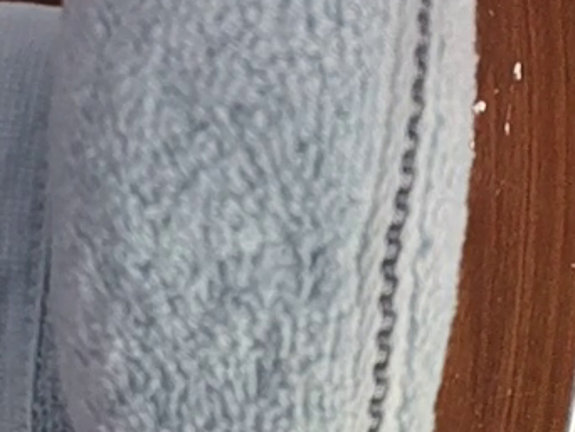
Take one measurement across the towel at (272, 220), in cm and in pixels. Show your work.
Real span ~ 4.4 cm
Endpoints: (50, 217), (464, 224)
Span in the image = sqrt((464 - 50)**2 + (224 - 217)**2) = 414 px
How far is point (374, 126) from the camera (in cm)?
5.2
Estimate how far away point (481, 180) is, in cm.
16.2
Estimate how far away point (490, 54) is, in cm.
17.2
